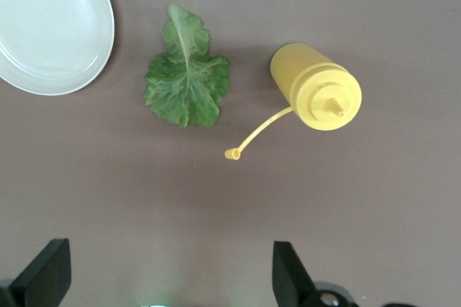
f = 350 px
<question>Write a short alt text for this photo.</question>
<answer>Plate, leaf and squeeze bottle</answer>
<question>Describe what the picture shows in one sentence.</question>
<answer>A white plate, a green leaf and a yellow squeeze bottle with an attached cap lie on a plain greyish surface, with two dark gripper fingers at the bottom edge.</answer>
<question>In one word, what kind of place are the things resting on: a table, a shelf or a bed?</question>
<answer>Table</answer>
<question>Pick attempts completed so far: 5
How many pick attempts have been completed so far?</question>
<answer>5 attempts</answer>
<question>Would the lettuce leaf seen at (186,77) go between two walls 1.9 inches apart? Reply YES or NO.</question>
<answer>NO</answer>
